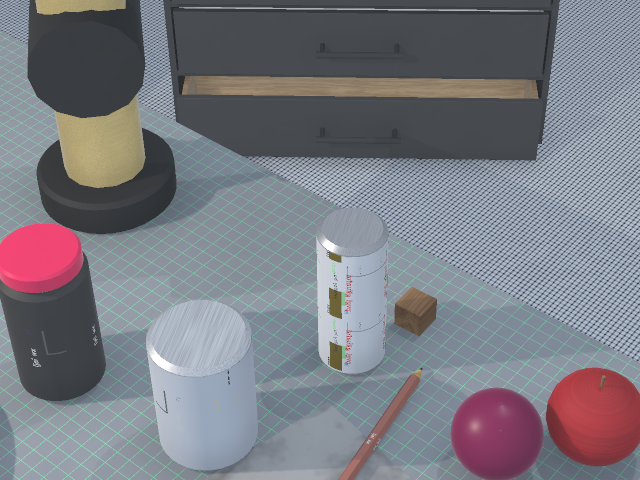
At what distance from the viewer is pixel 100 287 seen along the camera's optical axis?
111.9cm

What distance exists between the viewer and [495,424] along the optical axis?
0.923m

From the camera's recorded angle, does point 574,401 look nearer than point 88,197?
Yes

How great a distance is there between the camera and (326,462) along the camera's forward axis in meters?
0.979

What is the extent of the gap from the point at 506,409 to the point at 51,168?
19.06 inches

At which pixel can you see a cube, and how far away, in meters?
(415, 311), 1.059 meters

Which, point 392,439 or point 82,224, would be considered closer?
point 392,439

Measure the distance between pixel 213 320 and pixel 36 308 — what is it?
0.424ft

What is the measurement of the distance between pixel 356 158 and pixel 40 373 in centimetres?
139.2

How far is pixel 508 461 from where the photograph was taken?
925mm

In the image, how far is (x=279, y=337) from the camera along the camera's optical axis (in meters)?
1.074

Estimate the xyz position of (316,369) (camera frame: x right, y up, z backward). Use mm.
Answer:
(-3, -102, -1047)

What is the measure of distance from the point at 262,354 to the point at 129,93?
0.238 meters

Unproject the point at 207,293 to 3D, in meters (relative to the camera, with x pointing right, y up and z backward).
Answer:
(-0.094, -0.045, -1.112)

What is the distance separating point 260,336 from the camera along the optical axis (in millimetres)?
1075

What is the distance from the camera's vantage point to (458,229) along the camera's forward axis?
219.9 cm

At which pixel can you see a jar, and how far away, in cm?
(51, 312), 95.6 cm

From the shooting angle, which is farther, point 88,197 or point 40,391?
point 88,197

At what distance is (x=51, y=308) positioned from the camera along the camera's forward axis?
953 mm
